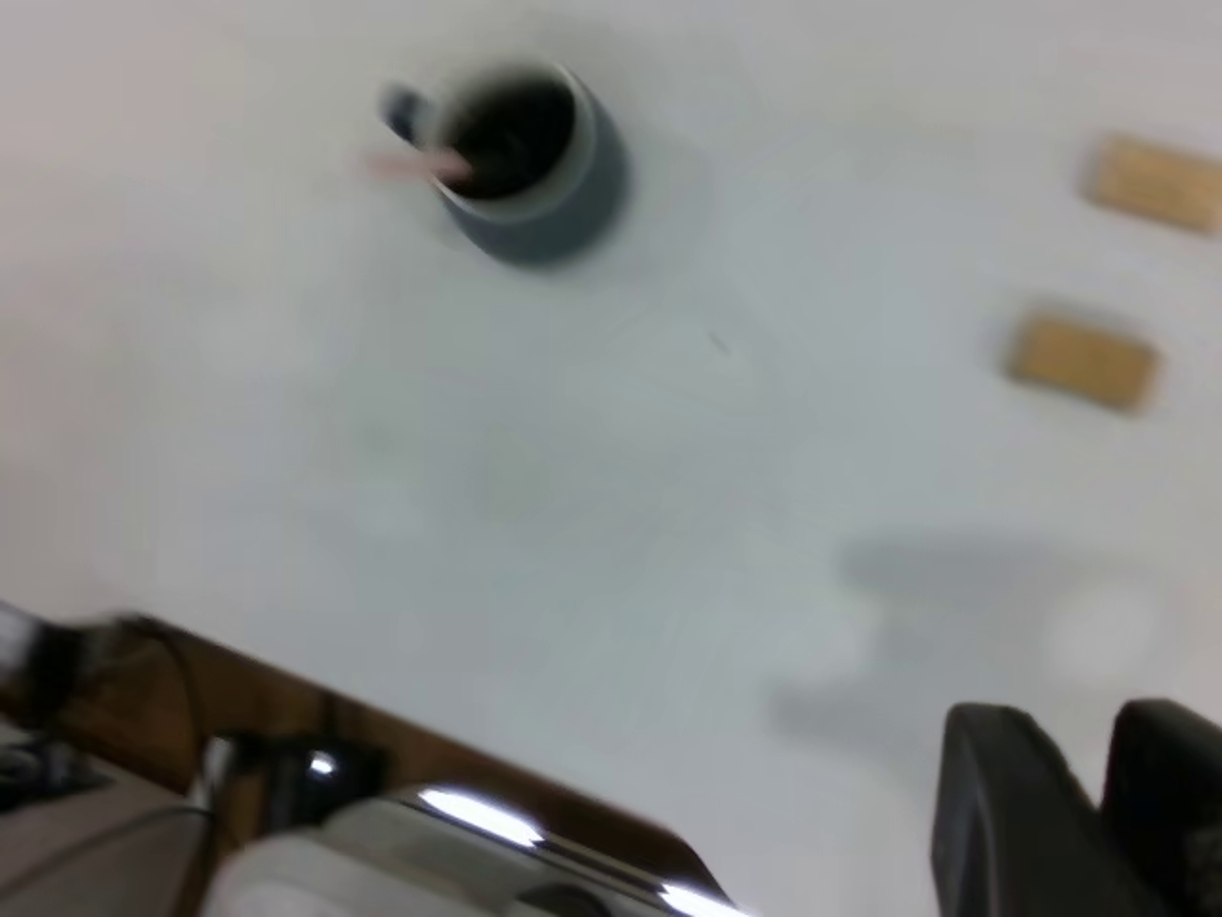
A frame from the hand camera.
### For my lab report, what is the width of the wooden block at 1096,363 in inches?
1.2 in

